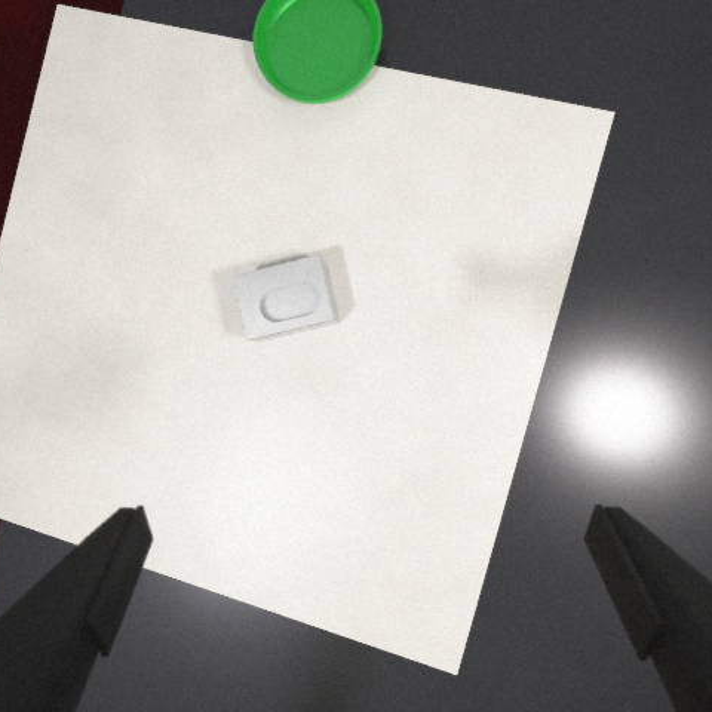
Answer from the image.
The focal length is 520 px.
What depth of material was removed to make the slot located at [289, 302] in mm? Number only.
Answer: 7
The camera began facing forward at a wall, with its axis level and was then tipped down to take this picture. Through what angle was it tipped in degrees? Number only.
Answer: 84
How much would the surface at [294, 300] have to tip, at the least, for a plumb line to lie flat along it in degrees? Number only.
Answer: 90
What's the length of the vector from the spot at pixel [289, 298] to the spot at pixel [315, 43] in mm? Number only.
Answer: 188
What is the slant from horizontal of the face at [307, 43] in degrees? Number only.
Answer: 0
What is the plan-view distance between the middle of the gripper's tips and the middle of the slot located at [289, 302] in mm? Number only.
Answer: 101
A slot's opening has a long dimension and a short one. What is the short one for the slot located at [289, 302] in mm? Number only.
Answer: 23
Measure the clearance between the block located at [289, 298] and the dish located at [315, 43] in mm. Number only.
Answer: 110
